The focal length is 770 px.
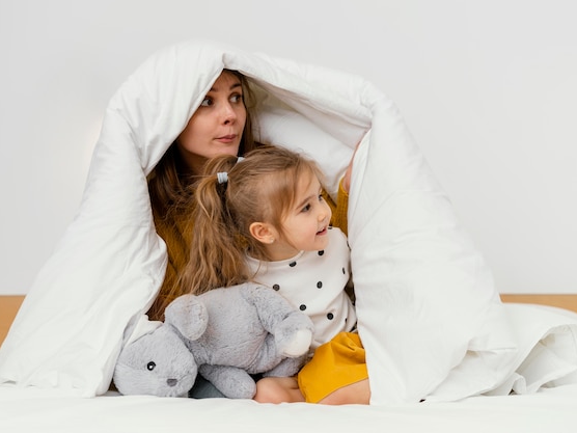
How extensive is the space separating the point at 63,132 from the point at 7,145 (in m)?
0.16

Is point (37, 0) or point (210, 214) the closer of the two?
point (210, 214)

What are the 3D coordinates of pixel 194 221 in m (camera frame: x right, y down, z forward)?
(-0.17, 0.01, 1.35)

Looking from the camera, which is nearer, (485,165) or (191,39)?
(191,39)

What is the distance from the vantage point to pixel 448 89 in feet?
6.51

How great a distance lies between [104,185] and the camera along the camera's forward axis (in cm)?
132

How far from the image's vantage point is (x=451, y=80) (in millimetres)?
1982

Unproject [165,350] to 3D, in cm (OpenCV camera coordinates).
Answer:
(-18, 20, 111)

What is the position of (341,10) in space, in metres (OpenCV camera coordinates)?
(0.14, -0.53, 1.97)

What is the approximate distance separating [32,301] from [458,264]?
0.66m

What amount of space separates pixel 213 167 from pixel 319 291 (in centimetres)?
28

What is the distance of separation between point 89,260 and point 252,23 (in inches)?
38.2

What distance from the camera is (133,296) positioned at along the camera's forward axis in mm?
1206

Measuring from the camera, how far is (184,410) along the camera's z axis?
94 cm

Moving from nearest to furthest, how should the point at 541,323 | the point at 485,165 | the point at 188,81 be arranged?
the point at 541,323 < the point at 188,81 < the point at 485,165

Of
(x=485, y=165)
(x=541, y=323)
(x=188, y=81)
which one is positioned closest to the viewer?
(x=541, y=323)

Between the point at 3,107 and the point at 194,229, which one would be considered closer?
the point at 194,229

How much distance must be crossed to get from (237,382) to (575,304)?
3.63 ft

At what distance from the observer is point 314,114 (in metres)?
1.47

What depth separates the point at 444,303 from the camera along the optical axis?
109cm

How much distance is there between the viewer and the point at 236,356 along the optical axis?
1163 mm

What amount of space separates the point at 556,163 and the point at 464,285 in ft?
3.22

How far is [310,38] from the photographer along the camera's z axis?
197 centimetres
